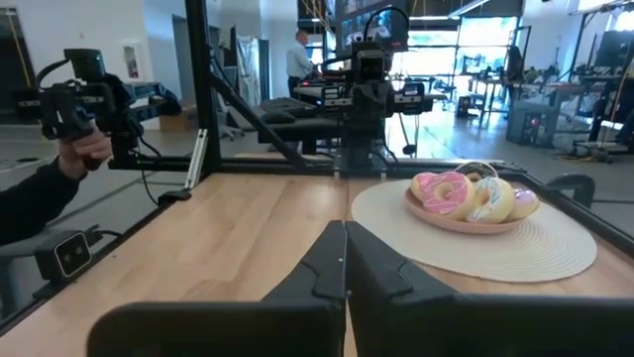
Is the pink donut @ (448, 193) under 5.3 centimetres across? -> Nope
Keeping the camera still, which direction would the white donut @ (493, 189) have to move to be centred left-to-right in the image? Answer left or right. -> Left
